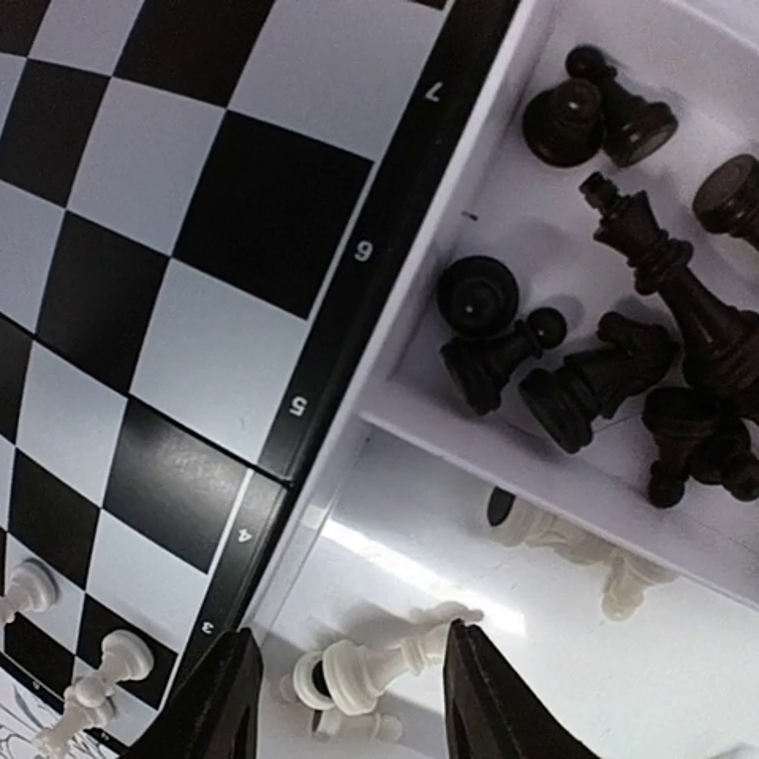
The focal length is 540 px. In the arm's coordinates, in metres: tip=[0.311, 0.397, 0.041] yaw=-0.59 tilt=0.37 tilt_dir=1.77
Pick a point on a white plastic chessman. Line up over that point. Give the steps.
White plastic chessman: pixel (32, 592)
Going straight down, the gripper lands at: (380, 576)
Gap right in the image ≈ -0.096 m
Gap up in the image ≈ -0.013 m
Image right, in the arm's axes = (cos(yaw), sin(yaw)) = (cos(-0.59), sin(-0.59)) = (0.831, -0.556)
Image up, in the arm's axes = (-sin(yaw), cos(yaw)) = (0.556, 0.831)
Move = gap right × image right + gap up × image up = -0.096 × (0.831, -0.556) + (-0.013) × (0.556, 0.831) = (-0.087, 0.043) m
Target = tip + move = (0.311, 0.397) + (-0.087, 0.043) = (0.224, 0.440) m
Length of the move = √((-0.087)² + 0.043²) = 0.097 m
Lined up before the move (within 0.02 m)? 0.097 ≥ 0.02, so no
